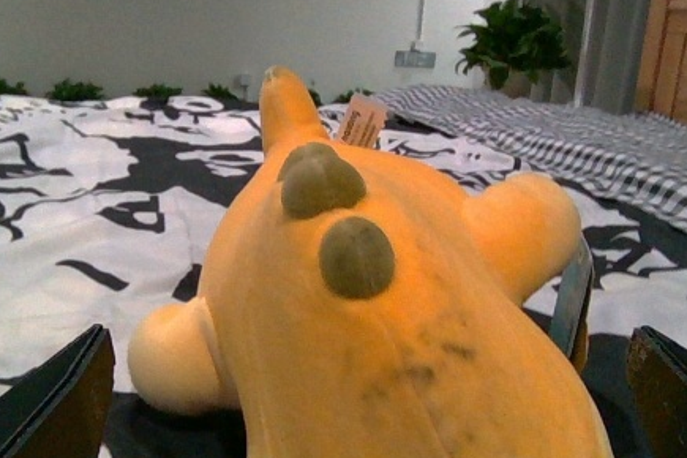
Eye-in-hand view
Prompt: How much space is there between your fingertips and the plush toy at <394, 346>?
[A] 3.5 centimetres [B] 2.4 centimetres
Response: [A] 3.5 centimetres

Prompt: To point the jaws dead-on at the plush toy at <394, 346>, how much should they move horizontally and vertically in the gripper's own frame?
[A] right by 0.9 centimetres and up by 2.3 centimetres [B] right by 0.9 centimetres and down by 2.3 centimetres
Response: [B] right by 0.9 centimetres and down by 2.3 centimetres

